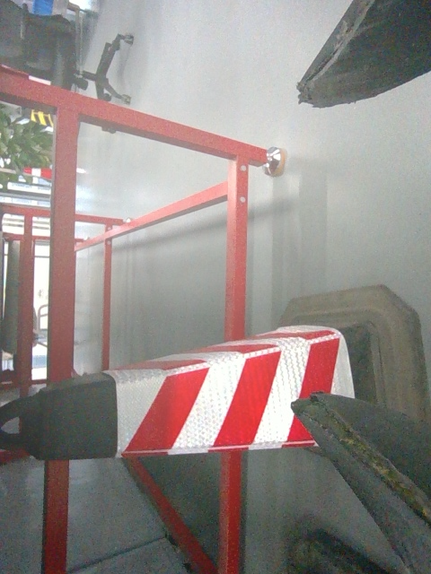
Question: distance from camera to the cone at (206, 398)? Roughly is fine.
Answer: About 518 millimetres.

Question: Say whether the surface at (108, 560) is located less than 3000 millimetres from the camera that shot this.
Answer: Yes.

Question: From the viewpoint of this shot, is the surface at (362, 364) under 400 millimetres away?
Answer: No.

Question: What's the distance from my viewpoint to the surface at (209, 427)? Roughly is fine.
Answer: About 515 millimetres.

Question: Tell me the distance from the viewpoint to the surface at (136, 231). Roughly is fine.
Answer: About 1929 millimetres.

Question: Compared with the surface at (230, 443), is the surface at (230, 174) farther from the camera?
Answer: Yes.

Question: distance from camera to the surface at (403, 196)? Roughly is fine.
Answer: About 670 millimetres.

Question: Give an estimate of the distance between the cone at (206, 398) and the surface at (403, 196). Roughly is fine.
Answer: About 511 millimetres.

